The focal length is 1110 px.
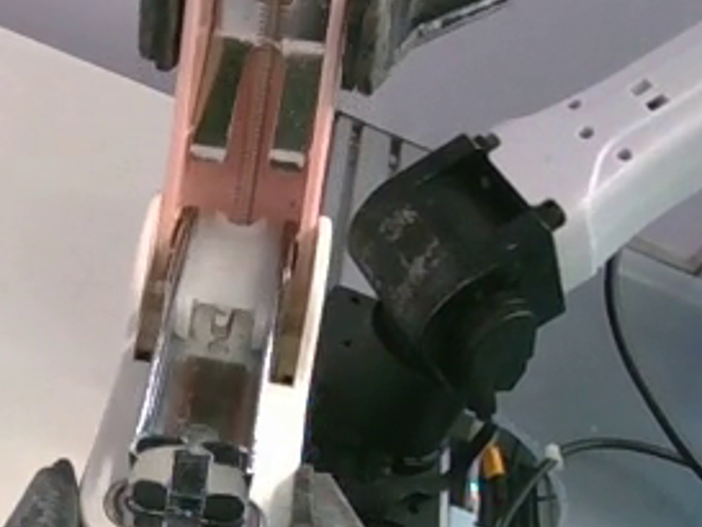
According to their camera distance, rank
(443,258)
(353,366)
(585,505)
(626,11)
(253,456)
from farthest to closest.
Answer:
1. (626,11)
2. (585,505)
3. (353,366)
4. (443,258)
5. (253,456)

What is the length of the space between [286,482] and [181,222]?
1.59 inches

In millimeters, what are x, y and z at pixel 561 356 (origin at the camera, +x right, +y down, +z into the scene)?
(125, 57, 692)

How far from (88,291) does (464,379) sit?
0.665ft

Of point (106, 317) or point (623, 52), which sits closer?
point (106, 317)

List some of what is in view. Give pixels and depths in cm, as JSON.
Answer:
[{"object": "stapler", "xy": [240, 183], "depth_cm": 15.6}]

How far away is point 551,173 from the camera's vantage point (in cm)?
46.8

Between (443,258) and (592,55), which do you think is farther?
(592,55)

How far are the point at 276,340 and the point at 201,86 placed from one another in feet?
0.122

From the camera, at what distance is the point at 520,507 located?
1.825 feet

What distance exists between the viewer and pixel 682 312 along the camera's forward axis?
2.618 ft

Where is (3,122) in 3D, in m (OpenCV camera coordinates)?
(-0.203, -0.082, 0.636)

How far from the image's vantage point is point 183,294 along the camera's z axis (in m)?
0.147

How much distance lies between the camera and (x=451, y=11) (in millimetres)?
208

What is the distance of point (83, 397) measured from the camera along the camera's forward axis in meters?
0.493

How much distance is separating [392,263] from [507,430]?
0.173m

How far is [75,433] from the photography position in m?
0.475

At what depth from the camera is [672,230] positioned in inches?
32.63
